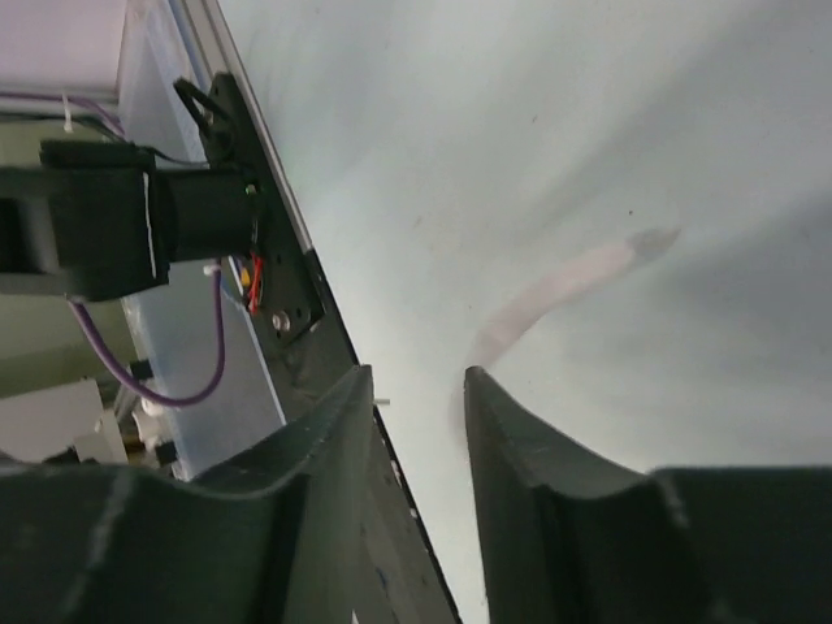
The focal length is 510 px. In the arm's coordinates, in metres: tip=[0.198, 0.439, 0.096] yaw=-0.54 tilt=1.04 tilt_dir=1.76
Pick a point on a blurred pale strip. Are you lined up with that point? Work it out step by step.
Blurred pale strip: at (558, 291)
Going straight down, the gripper lands at: (563, 334)
Offset right in the picture: about -0.003 m
Offset up in the picture: about 0.017 m
Picture right, in the arm's axes = (cos(yaw), sin(yaw)) = (cos(-0.54), sin(-0.54)) = (0.858, -0.514)
Picture up, in the arm's axes = (-sin(yaw), cos(yaw)) = (0.514, 0.858)
Move = offset right * picture right + offset up * picture up = -0.003 * (0.858, -0.514) + 0.017 * (0.514, 0.858) = (0.006, 0.016) m
Target = tip + move = (0.198, 0.439) + (0.006, 0.016) = (0.204, 0.455) m
Distance to move = sqrt(0.006^2 + 0.016^2) = 0.017 m
Lined up (within 0.02 m)? 0.017 < 0.02, so yes
